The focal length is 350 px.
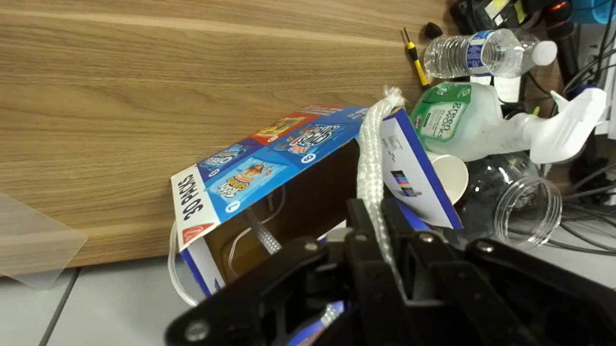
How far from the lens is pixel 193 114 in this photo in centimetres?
47.9

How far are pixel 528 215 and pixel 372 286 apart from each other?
66.5 centimetres

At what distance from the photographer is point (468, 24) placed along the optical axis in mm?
557

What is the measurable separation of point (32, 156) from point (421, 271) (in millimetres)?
487

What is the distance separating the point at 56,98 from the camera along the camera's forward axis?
0.420 meters

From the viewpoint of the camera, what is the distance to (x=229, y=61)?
477mm

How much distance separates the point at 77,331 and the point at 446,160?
51.3cm

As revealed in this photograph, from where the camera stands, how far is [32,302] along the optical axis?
17.43 inches

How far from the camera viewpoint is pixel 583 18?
1.943 feet

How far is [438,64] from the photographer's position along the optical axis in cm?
55.0

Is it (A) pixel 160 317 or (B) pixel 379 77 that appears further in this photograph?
(B) pixel 379 77

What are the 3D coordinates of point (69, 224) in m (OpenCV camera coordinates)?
(-0.312, 0.065, 0.460)

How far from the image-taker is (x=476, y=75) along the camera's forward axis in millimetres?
505

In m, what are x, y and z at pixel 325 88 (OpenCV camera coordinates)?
(0.025, -0.131, 0.533)

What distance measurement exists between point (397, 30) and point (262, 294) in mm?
541

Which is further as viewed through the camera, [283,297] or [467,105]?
[467,105]

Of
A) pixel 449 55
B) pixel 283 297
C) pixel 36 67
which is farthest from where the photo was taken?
pixel 449 55
